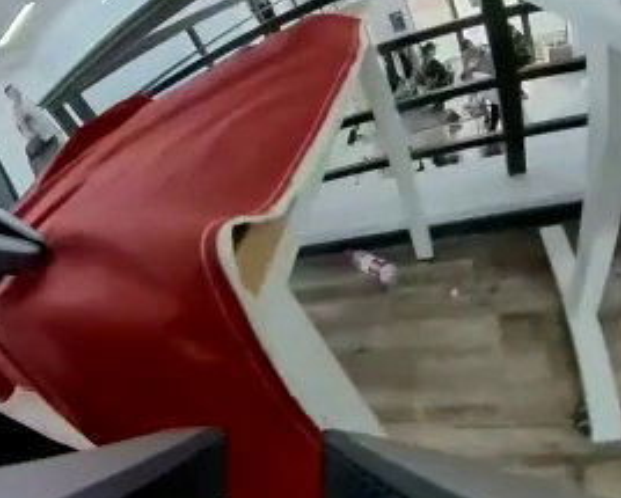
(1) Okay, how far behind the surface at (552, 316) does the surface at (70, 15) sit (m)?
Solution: It's 3.99 m deeper.
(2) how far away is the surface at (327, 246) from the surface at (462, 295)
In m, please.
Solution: 0.55 m
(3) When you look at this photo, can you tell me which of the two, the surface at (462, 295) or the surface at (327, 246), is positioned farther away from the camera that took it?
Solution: The surface at (327, 246) is farther.
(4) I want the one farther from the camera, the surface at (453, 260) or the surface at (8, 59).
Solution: The surface at (8, 59) is deeper.
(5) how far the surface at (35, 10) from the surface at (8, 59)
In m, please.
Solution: 1.35 m
